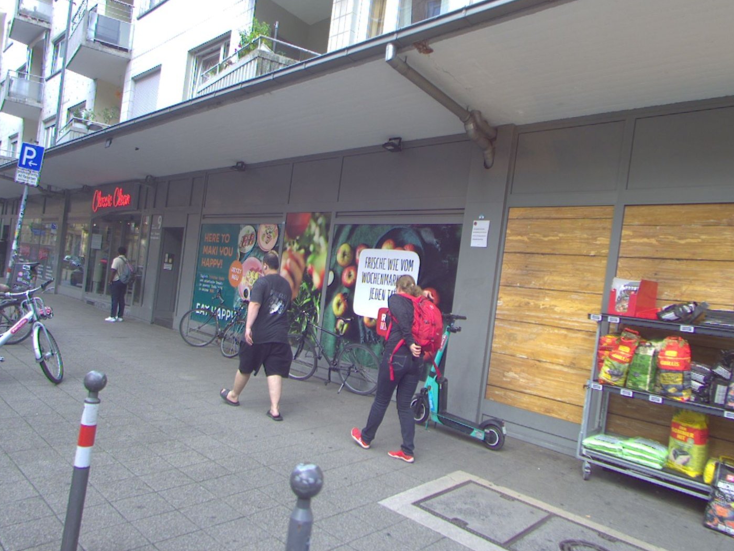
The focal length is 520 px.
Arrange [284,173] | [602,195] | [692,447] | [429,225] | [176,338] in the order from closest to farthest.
[692,447]
[602,195]
[429,225]
[284,173]
[176,338]

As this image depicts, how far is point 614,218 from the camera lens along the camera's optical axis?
5.17 meters

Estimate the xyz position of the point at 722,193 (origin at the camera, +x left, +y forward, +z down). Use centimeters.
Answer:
(-309, 462, -68)

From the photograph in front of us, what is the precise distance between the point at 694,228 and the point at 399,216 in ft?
11.4

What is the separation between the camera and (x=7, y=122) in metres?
22.4

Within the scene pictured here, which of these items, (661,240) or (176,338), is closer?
(661,240)

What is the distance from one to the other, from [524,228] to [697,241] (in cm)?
165

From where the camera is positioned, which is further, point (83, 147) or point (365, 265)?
point (83, 147)

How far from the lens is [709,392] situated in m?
4.16

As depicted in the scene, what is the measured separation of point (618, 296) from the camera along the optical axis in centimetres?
465

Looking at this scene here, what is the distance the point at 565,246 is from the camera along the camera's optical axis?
5509mm

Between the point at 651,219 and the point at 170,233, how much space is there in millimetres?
10296

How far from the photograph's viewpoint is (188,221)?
11.2 m

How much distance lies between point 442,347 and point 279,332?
180cm

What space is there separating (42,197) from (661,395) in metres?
19.8

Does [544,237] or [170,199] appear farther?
[170,199]

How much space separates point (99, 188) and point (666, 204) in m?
14.5

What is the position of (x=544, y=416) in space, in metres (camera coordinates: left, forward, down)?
(-1.88, 5.46, 1.43)

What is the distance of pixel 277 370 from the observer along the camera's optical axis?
539cm

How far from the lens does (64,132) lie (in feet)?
45.5

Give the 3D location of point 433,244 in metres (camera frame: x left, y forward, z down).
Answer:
(-0.84, 6.57, -0.38)

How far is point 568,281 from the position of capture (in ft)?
17.9

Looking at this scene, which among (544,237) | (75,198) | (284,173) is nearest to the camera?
(544,237)
